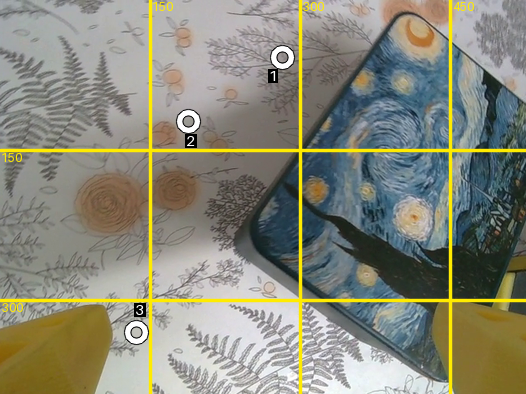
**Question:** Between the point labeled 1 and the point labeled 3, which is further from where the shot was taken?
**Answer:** point labeled 1

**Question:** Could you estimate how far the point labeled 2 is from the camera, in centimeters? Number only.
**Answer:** 22.8

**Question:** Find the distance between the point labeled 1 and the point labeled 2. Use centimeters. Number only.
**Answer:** 9.2

